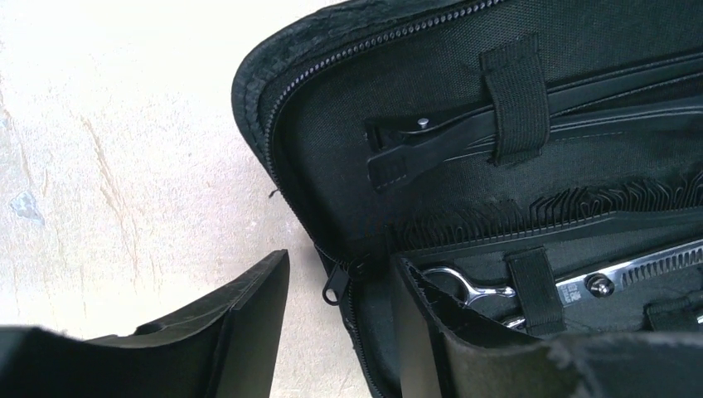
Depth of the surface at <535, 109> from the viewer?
11.8cm

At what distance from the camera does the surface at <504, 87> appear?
11.7cm

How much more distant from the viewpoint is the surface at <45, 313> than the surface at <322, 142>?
7.1cm

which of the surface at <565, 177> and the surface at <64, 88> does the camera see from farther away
the surface at <64, 88>

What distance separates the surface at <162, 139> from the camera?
15.6cm

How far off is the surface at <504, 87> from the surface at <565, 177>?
4.2cm

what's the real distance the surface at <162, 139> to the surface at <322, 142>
7.9cm

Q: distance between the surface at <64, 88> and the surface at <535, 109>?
19.2cm

